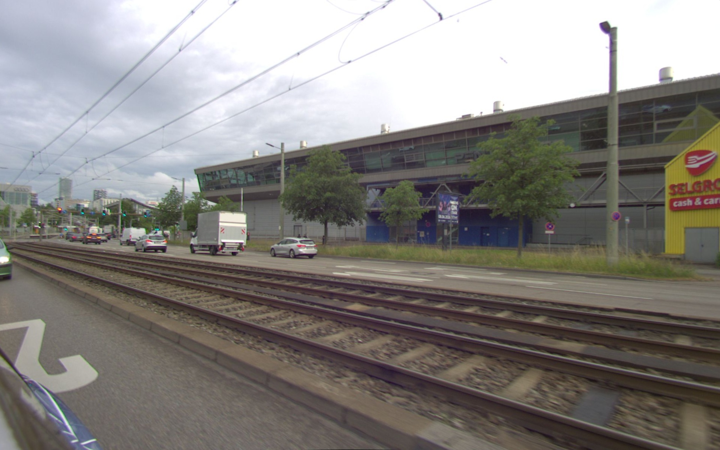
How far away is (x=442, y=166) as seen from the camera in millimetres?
48541

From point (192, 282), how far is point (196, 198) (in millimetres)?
55959

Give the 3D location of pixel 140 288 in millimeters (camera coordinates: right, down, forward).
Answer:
(-6002, 1784, 10519)

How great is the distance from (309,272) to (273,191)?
56.8 m

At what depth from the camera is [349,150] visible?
5722 cm

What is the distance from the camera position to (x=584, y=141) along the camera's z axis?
38500 millimetres

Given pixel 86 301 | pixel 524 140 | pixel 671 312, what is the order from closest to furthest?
pixel 671 312 < pixel 86 301 < pixel 524 140

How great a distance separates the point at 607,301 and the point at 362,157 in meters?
48.9

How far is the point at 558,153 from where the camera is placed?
20.9 meters

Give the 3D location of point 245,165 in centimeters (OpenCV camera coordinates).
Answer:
(-2143, -1104, 7342)

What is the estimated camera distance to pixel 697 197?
23829 mm

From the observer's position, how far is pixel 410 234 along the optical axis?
171 feet

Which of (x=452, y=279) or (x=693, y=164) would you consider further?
(x=693, y=164)

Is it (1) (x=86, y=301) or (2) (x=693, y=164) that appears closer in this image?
(1) (x=86, y=301)

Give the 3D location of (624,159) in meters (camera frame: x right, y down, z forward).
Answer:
(26.40, -6.12, 36.56)

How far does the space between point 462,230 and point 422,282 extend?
3705cm

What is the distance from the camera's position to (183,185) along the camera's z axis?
6685 centimetres

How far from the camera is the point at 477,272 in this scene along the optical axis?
1795 centimetres

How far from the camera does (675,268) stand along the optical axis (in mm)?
15720

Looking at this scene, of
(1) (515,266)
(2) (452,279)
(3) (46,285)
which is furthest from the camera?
(1) (515,266)

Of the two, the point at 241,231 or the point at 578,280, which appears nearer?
the point at 578,280

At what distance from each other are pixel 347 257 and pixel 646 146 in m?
30.2

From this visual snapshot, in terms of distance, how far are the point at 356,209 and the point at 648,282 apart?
79.8 ft
